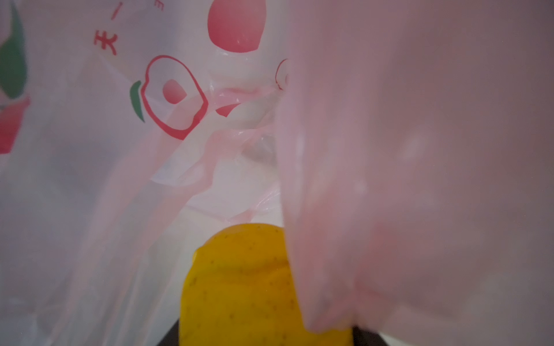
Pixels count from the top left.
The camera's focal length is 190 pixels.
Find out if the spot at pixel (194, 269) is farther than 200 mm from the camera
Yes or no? No
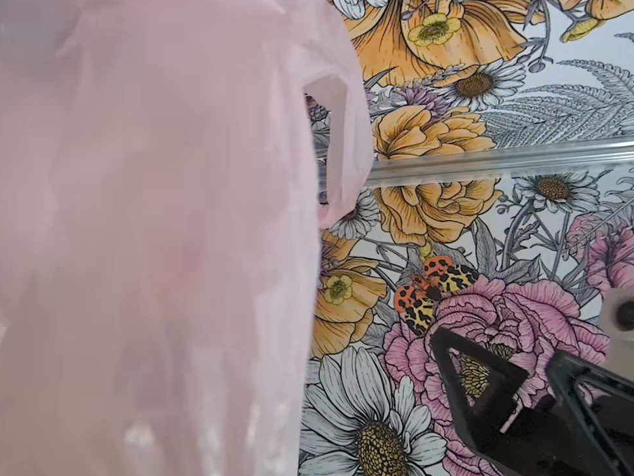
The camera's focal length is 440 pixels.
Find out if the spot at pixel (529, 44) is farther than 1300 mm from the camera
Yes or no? No
